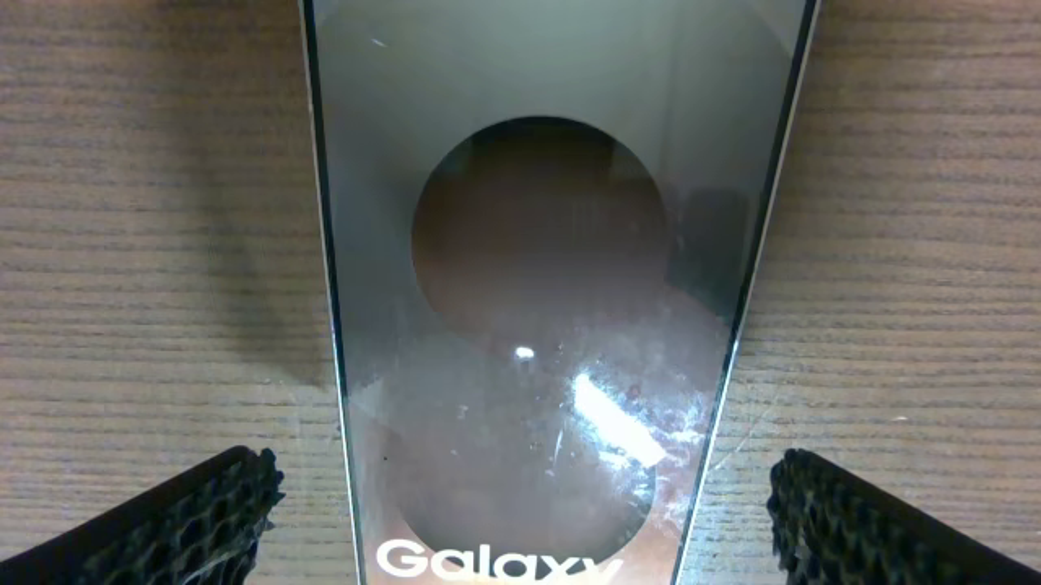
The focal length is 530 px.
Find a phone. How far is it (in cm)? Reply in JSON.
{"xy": [550, 132], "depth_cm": 8.8}
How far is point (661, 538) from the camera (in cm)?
12.2
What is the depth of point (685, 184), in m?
0.09
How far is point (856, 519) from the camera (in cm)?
7.6
